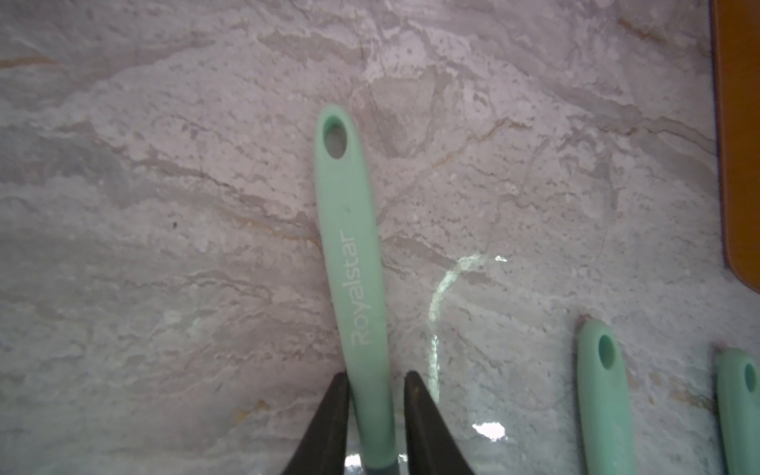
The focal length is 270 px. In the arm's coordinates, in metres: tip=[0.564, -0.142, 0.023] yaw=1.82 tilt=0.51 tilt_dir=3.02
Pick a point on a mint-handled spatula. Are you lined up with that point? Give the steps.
Mint-handled spatula: at (354, 255)
Where the gripper would land: (377, 384)
Gap right in the image: about -0.010 m
Gap up in the image: about 0.044 m
Image right, in the arm's axes = (cos(yaw), sin(yaw)) = (cos(1.82), sin(1.82)) = (-0.247, 0.969)
Image up, in the arm's axes = (-sin(yaw), cos(yaw)) = (-0.969, -0.247)
Move = gap right * image right + gap up * image up = -0.010 * (-0.247, 0.969) + 0.044 * (-0.969, -0.247) = (-0.040, -0.021) m
Goal = tip + move = (0.564, -0.142) + (-0.040, -0.021) = (0.524, -0.163) m
Length of the move = sqrt((-0.040)^2 + (-0.021)^2) = 0.045 m
Lined up (within 0.02 m)? 0.045 >= 0.02, so no
